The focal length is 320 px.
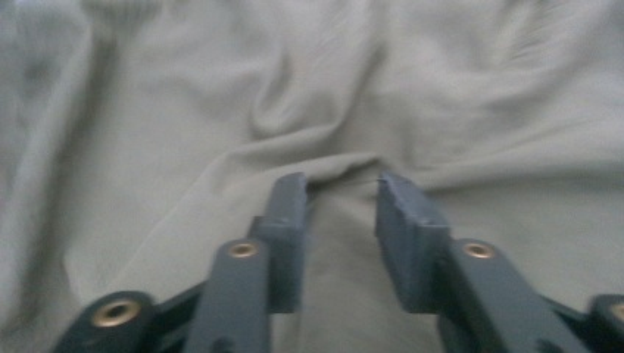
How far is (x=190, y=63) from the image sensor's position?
0.197 meters

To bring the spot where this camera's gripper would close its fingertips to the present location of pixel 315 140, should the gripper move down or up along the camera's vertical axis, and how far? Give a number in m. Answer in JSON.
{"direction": "up", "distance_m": 0.026}

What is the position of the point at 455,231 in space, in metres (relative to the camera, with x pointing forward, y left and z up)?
(0.157, -0.071, -0.027)

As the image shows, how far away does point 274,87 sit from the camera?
189 millimetres

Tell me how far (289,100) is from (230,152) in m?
0.045

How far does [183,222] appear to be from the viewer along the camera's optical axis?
0.159 metres

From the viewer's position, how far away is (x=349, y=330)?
0.143m

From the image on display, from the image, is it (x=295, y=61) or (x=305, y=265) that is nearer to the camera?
(x=305, y=265)

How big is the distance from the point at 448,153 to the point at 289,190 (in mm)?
113

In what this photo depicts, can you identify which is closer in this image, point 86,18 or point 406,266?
point 406,266

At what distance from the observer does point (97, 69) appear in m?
0.198

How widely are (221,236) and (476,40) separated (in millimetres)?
188

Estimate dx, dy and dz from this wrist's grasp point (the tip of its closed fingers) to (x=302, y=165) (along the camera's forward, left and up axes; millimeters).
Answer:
(54, 14, 12)

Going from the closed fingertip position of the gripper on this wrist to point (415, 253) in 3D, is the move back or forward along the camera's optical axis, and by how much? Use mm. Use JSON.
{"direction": "back", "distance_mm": 36}

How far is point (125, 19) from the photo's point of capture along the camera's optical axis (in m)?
0.211

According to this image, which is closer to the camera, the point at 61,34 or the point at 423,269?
the point at 423,269

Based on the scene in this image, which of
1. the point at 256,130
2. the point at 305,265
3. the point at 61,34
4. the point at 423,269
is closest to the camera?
the point at 423,269

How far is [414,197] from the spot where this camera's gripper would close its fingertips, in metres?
0.031

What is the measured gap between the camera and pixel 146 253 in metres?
0.151

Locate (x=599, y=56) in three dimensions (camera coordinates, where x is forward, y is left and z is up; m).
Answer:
(0.190, -0.172, 0.071)

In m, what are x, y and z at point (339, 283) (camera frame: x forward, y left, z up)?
(0.150, -0.013, -0.050)

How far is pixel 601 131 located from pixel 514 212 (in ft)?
0.235

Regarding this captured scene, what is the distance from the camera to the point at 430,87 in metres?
0.185

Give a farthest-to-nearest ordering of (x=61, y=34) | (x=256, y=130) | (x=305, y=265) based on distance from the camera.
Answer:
(x=61, y=34), (x=256, y=130), (x=305, y=265)

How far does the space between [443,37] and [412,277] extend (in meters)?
0.174

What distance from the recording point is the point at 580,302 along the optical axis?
14.4cm

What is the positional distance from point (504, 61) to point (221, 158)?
17.5 centimetres
